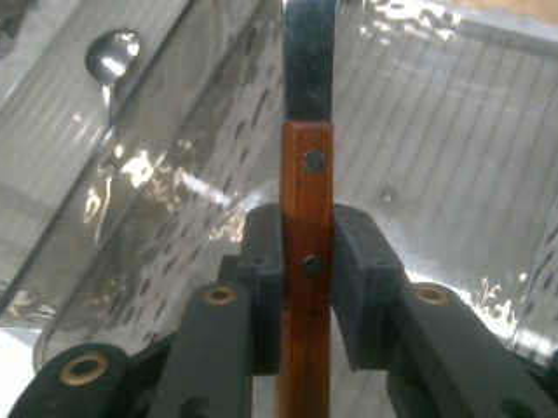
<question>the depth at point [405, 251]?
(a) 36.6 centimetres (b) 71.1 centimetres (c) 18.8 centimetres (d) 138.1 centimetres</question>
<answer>c</answer>
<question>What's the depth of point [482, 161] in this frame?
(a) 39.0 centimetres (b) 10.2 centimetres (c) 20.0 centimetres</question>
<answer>c</answer>
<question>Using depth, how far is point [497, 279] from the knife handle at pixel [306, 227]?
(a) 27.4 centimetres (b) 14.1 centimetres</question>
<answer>b</answer>
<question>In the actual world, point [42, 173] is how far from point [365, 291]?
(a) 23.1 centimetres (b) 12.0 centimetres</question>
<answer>a</answer>
